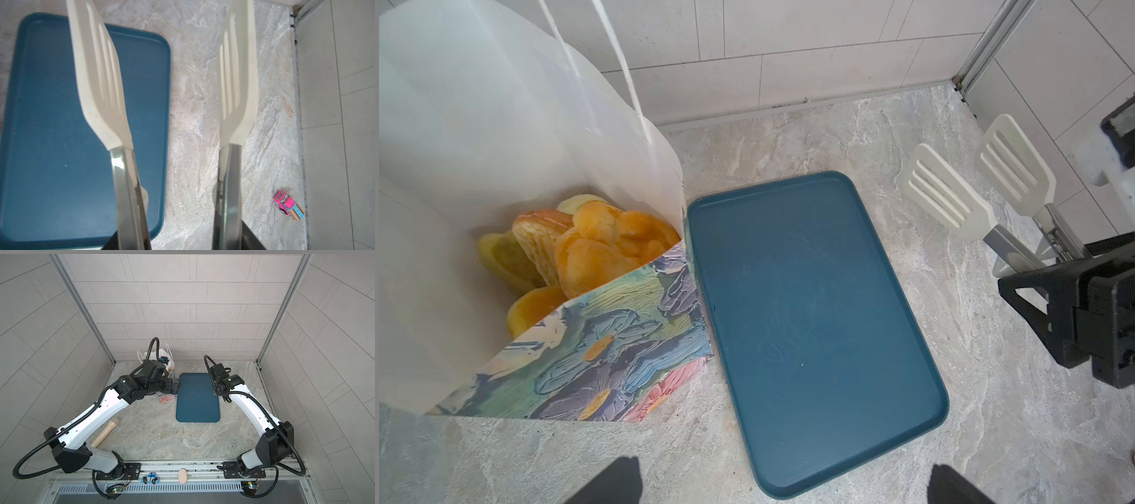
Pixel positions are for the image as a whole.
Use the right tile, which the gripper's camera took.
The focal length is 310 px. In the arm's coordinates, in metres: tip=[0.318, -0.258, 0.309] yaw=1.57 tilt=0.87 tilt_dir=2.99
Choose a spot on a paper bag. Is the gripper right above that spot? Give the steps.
Paper bag: pixel (473, 141)
Where the gripper would land: (739, 443)
Error right in the picture ≈ -0.207 m
Error up in the picture ≈ 0.196 m
Picture right, in the arm's axes = (cos(yaw), sin(yaw)) = (cos(1.57), sin(1.57)) = (0.001, 1.000)
Picture up, in the arm's axes = (-sin(yaw), cos(yaw)) = (-1.000, 0.001)
Move = error right × picture right + error up × picture up = -0.207 × (0.001, 1.000) + 0.196 × (-1.000, 0.001) = (-0.196, -0.207) m
New position = tip + move = (0.318, -0.258) + (-0.196, -0.207) = (0.122, -0.465) m
Length of the move = √((-0.196)² + (-0.207)²) = 0.285 m
Lined up (within 0.02 m)? 0.285 ≥ 0.02, so no
